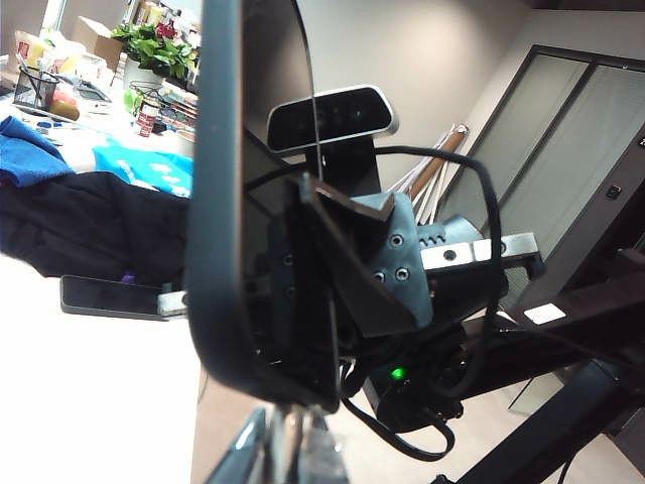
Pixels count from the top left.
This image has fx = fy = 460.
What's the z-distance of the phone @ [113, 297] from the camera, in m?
The camera is 0.696m from the phone @ [113, 297].

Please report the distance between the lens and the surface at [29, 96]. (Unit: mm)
The camera is 1185mm from the surface at [29, 96].

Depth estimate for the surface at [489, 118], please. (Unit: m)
4.333m from the camera.

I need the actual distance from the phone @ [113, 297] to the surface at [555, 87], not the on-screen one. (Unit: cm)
Straight line: 408.6cm.

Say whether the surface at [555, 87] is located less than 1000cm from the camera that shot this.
yep

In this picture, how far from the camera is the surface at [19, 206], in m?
0.700m, roughly.

